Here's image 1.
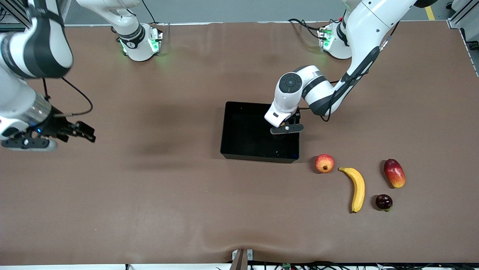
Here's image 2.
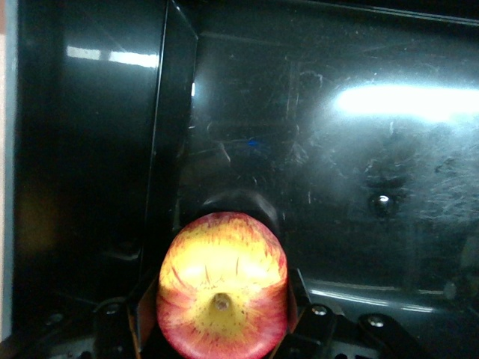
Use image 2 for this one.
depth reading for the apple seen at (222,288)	12.9 cm
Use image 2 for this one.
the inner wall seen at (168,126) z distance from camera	17.9 cm
